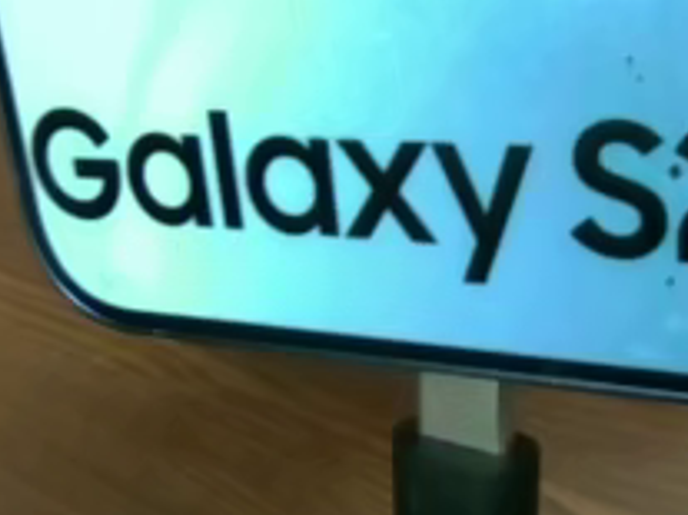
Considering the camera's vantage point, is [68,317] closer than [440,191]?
No

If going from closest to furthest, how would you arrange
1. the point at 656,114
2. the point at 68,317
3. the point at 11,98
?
the point at 656,114, the point at 11,98, the point at 68,317

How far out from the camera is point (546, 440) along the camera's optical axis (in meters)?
0.45

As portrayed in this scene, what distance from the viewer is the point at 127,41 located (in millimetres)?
80

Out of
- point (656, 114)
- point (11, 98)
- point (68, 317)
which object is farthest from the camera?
point (68, 317)

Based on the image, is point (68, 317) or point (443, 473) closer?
point (443, 473)

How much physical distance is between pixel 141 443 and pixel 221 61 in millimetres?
490

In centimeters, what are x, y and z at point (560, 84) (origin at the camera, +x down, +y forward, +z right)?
(-1.1, 6.5, 1.3)

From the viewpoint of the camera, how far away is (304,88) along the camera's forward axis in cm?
7.4

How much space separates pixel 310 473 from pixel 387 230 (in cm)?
43.6

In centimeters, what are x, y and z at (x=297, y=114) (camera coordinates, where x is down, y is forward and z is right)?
(-1.0, 7.5, -0.3)

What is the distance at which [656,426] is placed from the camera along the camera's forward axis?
43.3cm

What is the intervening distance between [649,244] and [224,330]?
34 millimetres

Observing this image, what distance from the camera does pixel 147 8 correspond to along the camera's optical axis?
78 mm

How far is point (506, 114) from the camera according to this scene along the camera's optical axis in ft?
0.22

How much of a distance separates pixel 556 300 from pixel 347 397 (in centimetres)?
43.9

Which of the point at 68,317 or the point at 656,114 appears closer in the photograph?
the point at 656,114

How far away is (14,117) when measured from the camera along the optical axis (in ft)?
0.29

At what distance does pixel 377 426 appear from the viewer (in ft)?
1.61

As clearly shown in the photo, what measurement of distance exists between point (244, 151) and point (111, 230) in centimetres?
1.5

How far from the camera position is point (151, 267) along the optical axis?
3.37 inches

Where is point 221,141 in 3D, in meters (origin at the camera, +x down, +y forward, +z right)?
(-0.008, 0.079, -0.008)
